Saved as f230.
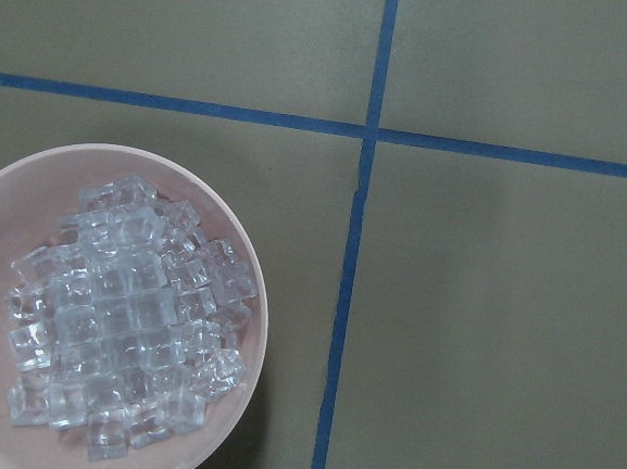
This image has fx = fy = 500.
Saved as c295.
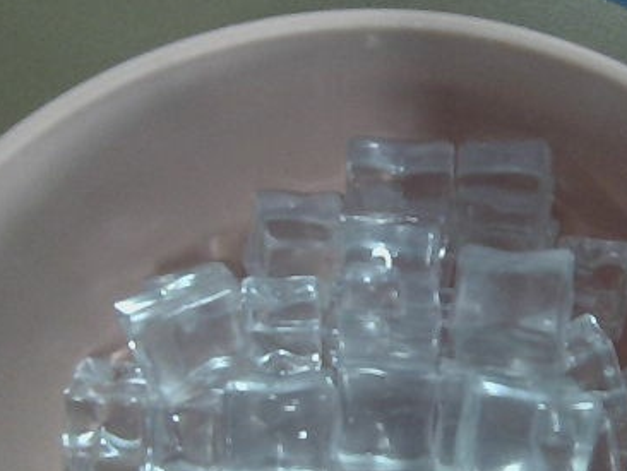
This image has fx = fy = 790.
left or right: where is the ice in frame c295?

right

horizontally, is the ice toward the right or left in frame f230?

left

